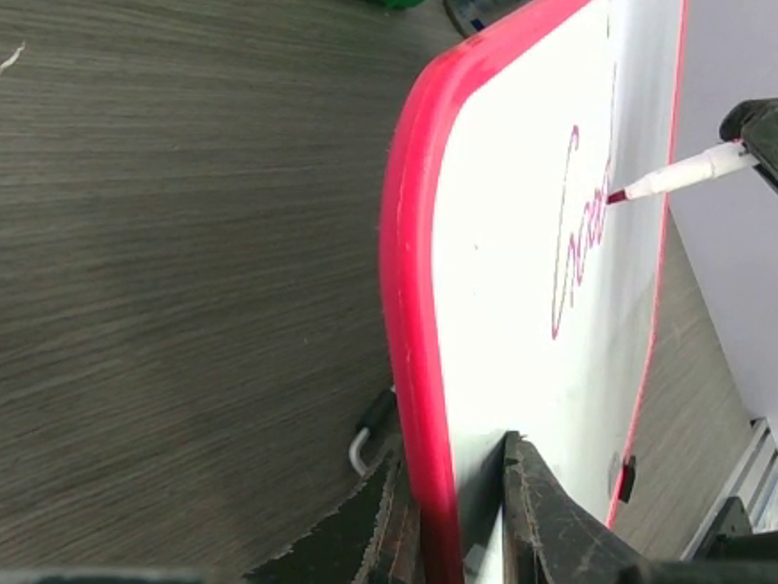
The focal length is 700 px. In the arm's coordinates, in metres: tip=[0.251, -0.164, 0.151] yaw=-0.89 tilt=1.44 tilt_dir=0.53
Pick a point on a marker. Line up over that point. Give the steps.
Marker: pixel (729, 159)
Going straight down, the gripper lands at: (146, 554)
Error right in the image ≈ 0.078 m
Error up in the image ≈ 0.112 m
Image right, in the arm's axes = (cos(yaw), sin(yaw)) = (cos(-0.89), sin(-0.89)) = (0.629, -0.777)
Image up, in the arm's axes = (-sin(yaw), cos(yaw)) = (0.777, 0.629)
Move = error right · image right + error up · image up = 0.078 · (0.629, -0.777) + 0.112 · (0.777, 0.629) = (0.136, 0.010) m
Goal = tip + move = (0.251, -0.164) + (0.136, 0.010) = (0.387, -0.154) m
Distance to move = √(0.136² + 0.010²) = 0.136 m
Lined up before moving (within 0.02 m)? 0.136 ≥ 0.02, so no
